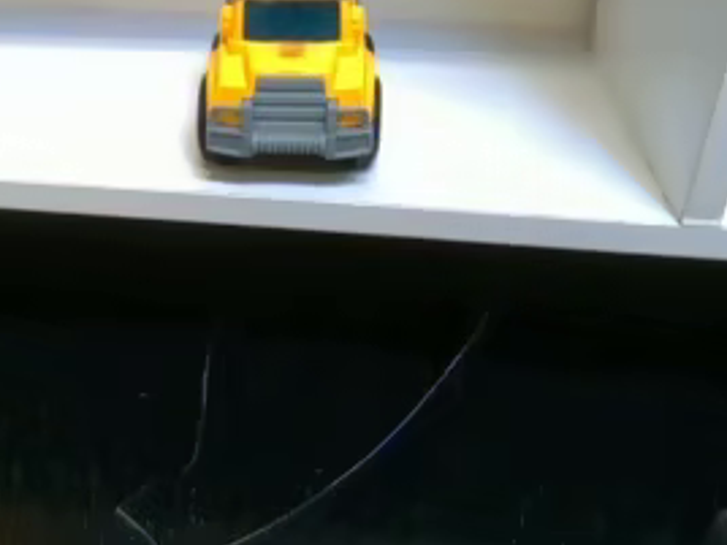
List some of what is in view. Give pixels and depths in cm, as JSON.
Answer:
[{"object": "yellow toy truck", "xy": [291, 44], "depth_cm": 28.7}]

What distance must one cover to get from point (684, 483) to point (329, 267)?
18.0 cm

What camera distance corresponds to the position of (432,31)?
450 millimetres

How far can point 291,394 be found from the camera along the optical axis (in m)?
0.349

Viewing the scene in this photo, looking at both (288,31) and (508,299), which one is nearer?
(288,31)

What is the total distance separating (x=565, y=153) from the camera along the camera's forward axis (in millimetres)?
337

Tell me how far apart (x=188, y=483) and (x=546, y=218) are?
0.151m

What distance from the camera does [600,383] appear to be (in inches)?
14.52

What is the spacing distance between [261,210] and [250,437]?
0.088 metres

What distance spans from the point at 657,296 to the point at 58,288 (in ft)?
0.906

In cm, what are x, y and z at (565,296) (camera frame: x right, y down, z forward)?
(9.0, 1.1, 42.0)

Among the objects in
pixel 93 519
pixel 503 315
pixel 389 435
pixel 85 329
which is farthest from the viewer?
pixel 503 315

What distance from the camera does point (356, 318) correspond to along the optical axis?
39.5 cm

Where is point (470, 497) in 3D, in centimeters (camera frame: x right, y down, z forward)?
(3.6, 7.8, 31.1)

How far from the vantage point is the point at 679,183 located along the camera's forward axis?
0.303m

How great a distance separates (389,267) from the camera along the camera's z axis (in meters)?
0.429

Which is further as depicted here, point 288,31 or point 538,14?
point 538,14

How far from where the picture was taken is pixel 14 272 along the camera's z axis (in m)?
0.405
